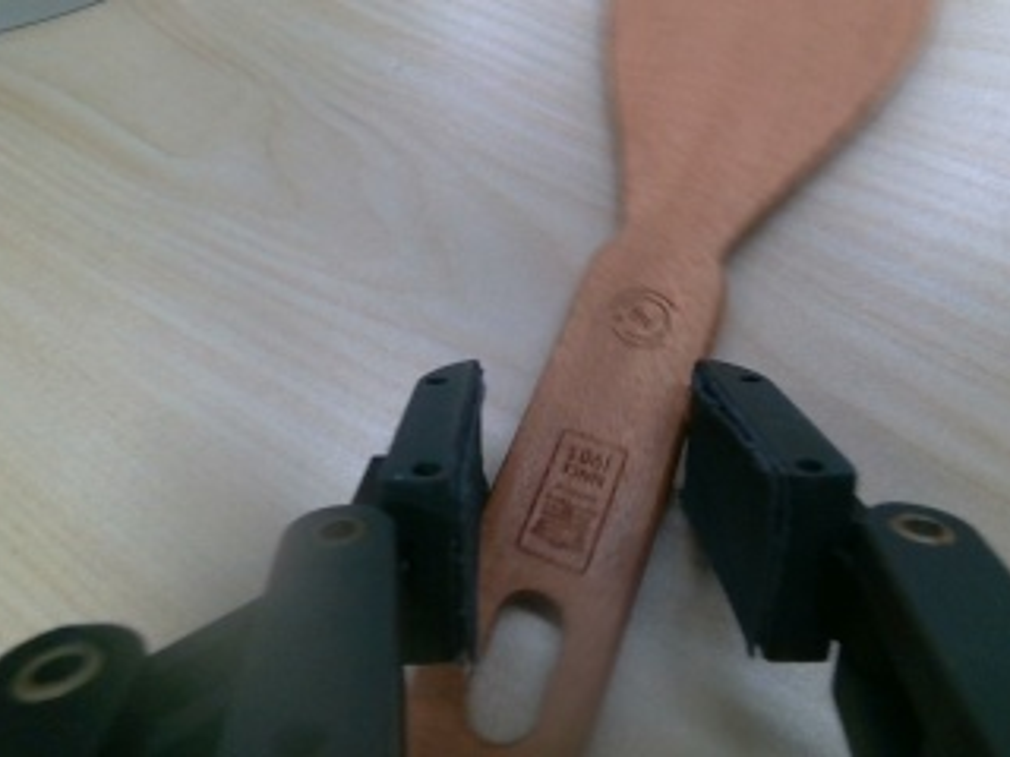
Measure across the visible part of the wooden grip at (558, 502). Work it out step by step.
Real span ≈ 2.1 cm
Endpoints: (496, 479), (652, 538)
Span in the image = √((652 - 496)² + (538 - 479)²) = 167 px
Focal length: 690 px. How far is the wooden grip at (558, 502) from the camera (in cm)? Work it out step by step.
Depth = focal length × real span / span in the image = 690 × 2.1 / 167 = 8.7 cm
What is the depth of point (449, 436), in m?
0.076
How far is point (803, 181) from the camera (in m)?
0.136
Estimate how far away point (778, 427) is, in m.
0.077
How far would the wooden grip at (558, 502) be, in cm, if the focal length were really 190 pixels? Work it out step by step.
Depth = focal length × real span / span in the image = 190 × 2.1 / 167 = 2.4 cm
